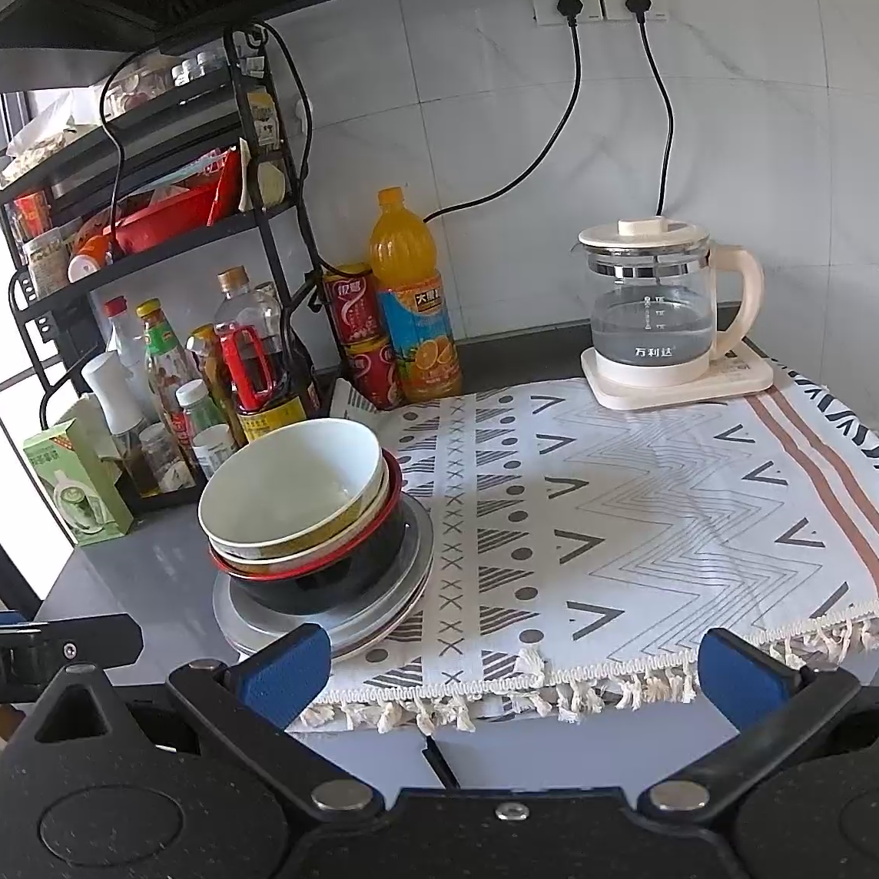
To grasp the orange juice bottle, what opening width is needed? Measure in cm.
Looks like 7.7 centimeters.
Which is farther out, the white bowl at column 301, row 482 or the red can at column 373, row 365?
That would be the red can.
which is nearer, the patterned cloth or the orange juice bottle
The patterned cloth, by the look of it.
